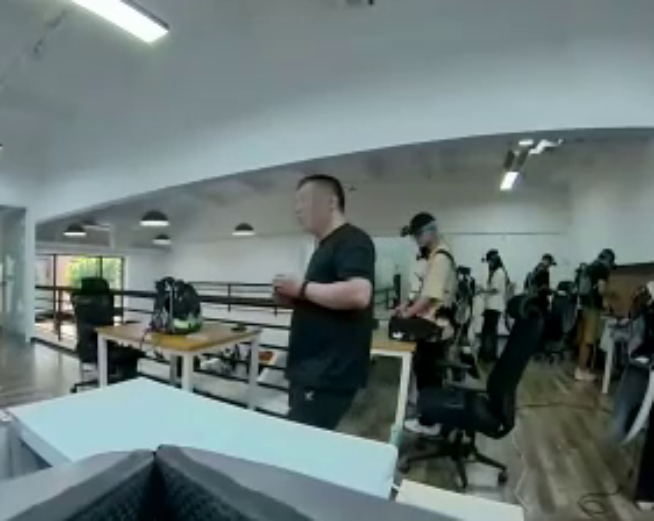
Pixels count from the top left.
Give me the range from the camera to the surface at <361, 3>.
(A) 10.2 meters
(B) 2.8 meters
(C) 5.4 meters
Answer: (B)
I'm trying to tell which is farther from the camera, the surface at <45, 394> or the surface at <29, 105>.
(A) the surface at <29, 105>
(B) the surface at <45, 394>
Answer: (A)
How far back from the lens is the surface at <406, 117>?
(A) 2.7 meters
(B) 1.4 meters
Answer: (A)
